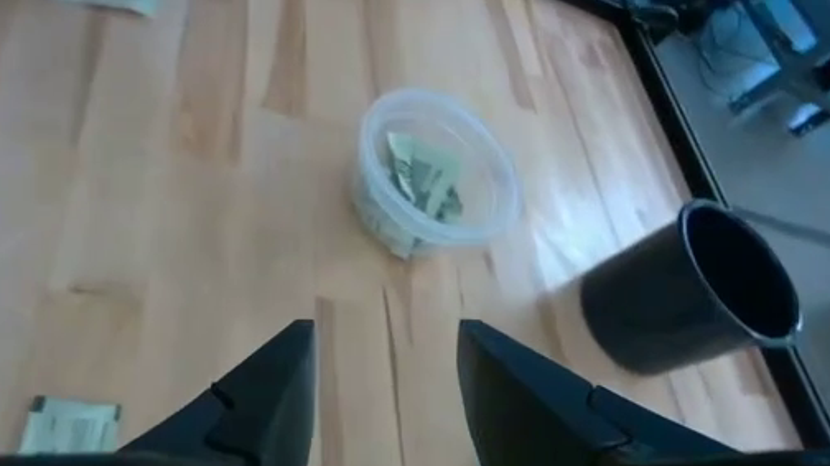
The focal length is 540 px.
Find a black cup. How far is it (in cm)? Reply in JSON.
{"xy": [690, 287], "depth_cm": 30.8}
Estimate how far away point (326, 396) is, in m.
0.27
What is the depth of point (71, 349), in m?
0.23
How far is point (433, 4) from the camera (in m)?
0.49
